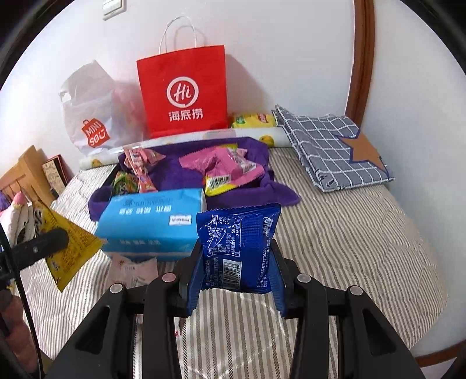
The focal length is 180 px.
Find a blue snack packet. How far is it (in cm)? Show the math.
Position in the image: (238, 247)
Endpoints: (201, 247), (271, 248)
Apparent span = sqrt((271 - 201)**2 + (248 - 247)**2) = 70 px
Real span ~ 4.1 cm
Distance = focal length * real span / apparent span = 180 * 4.1 / 70 = 10.5 cm
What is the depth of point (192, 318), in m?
0.17
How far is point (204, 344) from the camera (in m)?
0.14
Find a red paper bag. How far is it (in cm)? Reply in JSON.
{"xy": [183, 96], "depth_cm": 39.0}
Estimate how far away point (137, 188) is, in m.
0.31
